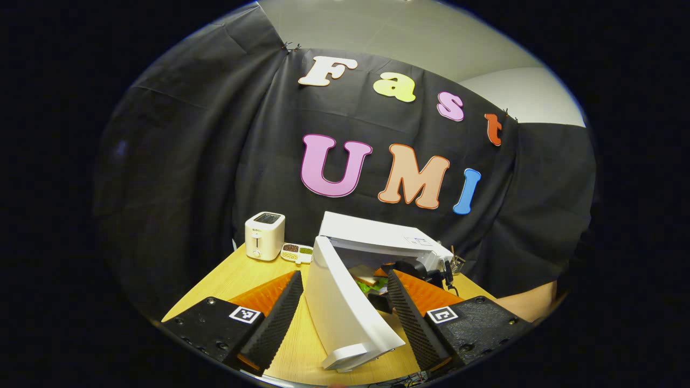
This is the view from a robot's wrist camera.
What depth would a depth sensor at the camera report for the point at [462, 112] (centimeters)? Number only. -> 74.3
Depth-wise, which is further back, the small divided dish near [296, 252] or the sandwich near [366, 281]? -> small divided dish
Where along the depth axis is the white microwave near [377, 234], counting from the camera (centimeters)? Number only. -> 47.7
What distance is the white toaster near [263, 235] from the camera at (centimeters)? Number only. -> 50.3
